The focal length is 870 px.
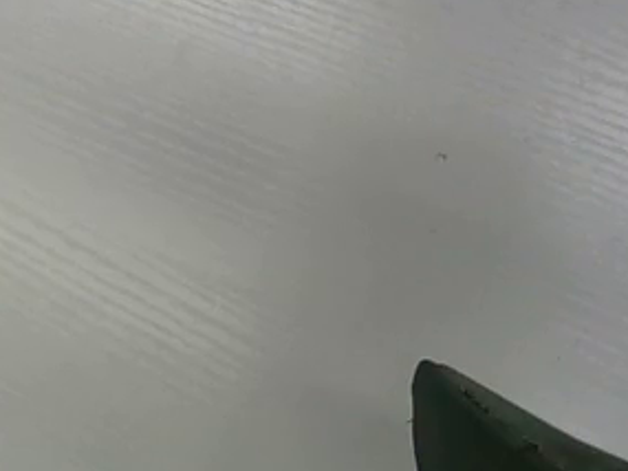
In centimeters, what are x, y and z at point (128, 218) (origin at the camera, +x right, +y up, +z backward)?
(-6.4, 0.6, -29.4)

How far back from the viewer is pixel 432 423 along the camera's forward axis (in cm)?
14.0

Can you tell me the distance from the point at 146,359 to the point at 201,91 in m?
0.093

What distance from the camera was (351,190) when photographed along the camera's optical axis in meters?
0.278

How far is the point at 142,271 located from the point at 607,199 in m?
0.147

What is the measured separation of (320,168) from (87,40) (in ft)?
0.301

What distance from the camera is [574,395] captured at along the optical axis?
27.0cm

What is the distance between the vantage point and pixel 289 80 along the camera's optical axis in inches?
10.99

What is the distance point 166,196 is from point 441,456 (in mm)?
176

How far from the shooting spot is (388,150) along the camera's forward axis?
0.902ft

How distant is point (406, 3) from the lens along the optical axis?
270mm

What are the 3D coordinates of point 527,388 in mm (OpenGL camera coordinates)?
(64, -47, -272)

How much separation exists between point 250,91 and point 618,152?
11.0 centimetres

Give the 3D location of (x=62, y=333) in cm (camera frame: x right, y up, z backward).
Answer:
(-9.0, -3.5, -30.3)

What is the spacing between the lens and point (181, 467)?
0.298 m

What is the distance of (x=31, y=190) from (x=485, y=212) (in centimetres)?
15.4

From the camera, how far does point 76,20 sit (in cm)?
29.2

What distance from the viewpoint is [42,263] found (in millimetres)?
302
